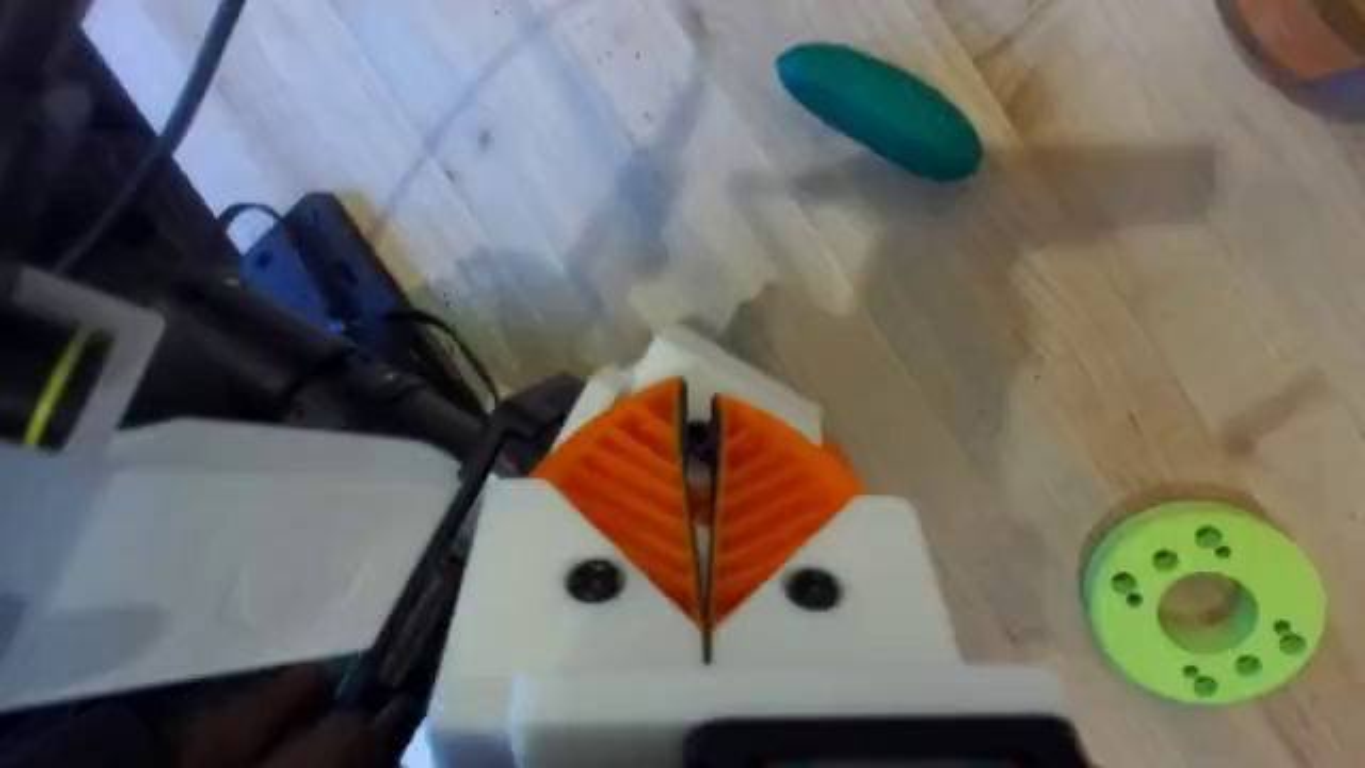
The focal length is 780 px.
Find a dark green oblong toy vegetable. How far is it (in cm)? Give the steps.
Location: (879, 105)
Edge pixels: (788, 52), (979, 163)
Span in pixels = sqrt((979 - 788)^2 + (163 - 52)^2) = 221 px
True span: about 8.9 cm
Distance = focal length * true span / span in pixels = 780 * 8.9 / 221 = 31.4 cm
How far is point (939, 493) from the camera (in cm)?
36.7
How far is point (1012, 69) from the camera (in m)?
0.323
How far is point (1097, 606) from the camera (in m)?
0.343
